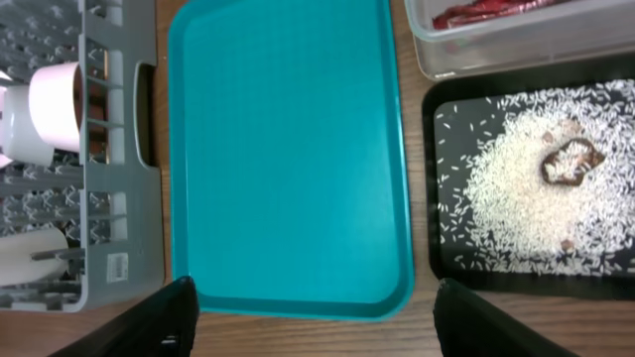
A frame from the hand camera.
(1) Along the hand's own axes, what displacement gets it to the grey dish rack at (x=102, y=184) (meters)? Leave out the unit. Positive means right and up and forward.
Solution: -0.253, -0.094, 0.267
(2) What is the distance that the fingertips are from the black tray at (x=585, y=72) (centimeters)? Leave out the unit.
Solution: 32.5
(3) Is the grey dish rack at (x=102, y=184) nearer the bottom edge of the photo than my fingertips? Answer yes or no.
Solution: no
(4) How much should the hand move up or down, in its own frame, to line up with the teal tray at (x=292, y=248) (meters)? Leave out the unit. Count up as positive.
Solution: -0.159
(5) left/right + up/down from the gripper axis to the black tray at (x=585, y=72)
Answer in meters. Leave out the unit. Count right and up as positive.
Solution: 0.235, 0.038
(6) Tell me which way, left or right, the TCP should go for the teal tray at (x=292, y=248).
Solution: left
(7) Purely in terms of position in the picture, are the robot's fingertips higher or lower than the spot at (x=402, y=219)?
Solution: lower
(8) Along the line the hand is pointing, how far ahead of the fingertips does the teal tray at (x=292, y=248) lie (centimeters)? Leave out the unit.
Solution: 23.4
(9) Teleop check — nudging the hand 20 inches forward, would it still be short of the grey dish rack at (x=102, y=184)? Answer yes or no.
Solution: no
